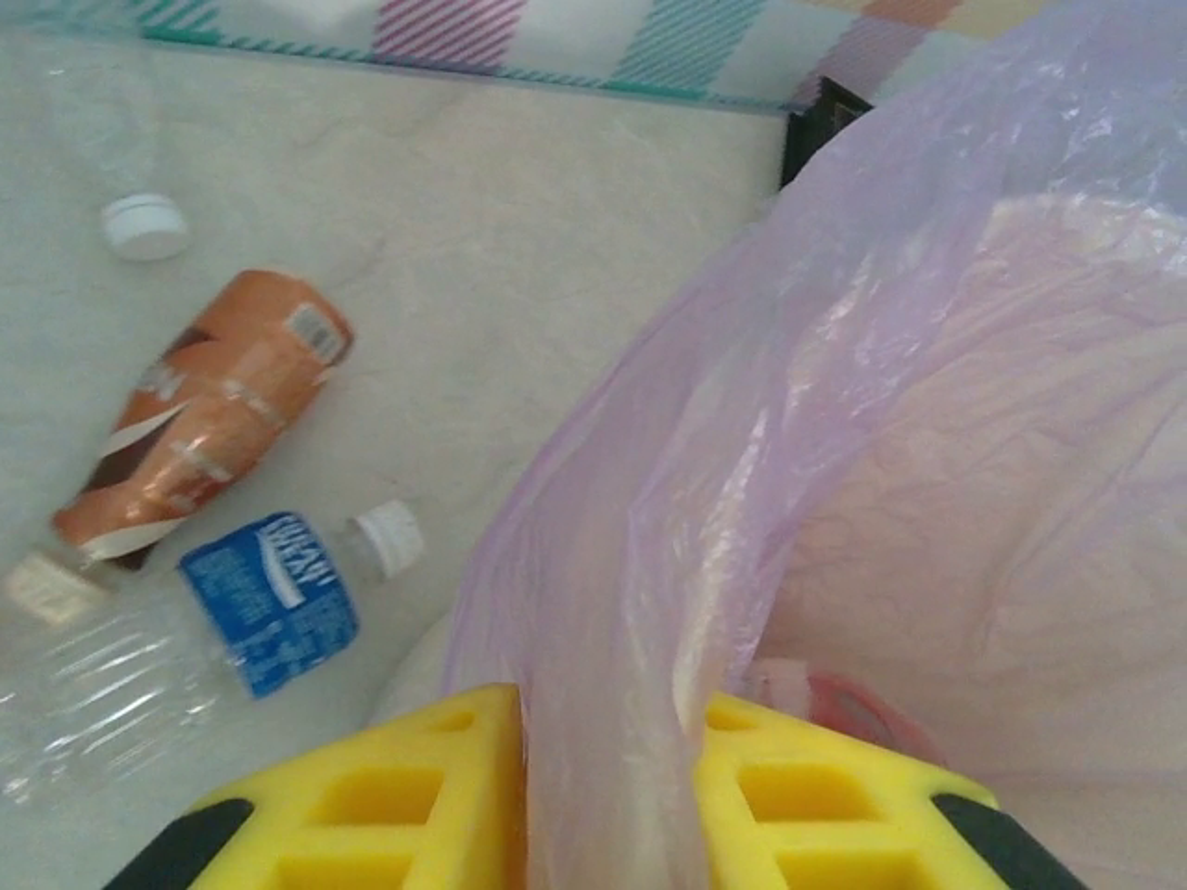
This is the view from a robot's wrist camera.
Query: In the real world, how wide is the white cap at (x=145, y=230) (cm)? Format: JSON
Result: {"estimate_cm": 3.5}
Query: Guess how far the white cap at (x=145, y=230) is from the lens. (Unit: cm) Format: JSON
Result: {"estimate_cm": 32.9}
